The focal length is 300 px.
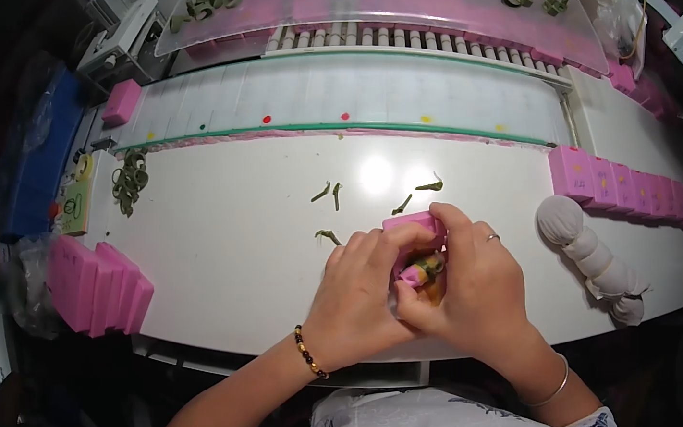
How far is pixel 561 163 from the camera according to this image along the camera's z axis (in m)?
0.29

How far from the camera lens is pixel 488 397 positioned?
0.33 m

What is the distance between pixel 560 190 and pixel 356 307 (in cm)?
28.5

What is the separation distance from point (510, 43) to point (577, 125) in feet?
0.56

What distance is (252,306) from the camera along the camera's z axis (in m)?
0.31

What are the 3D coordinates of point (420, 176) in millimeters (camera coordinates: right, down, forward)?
(226, -108, 826)

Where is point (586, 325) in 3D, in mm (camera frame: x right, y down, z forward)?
(859, 385, 715)

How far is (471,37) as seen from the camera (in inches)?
13.99

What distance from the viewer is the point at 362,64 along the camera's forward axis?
1.162 ft

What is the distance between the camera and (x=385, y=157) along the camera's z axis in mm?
799

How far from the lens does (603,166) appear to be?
278mm

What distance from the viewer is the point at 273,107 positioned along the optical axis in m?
0.35

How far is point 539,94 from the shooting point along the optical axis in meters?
0.33

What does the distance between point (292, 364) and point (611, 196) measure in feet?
1.41

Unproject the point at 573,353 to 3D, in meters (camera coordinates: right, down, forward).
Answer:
(0.847, 0.510, 0.745)

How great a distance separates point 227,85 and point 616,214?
586 millimetres

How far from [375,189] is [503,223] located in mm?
522
